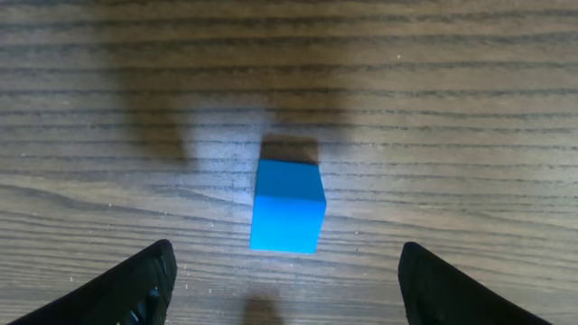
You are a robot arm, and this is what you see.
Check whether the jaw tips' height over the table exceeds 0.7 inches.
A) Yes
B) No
A
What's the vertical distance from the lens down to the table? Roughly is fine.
4 inches
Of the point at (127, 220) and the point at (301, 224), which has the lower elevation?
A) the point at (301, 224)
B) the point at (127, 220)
B
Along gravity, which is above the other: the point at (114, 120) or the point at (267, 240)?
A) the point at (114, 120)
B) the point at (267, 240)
B
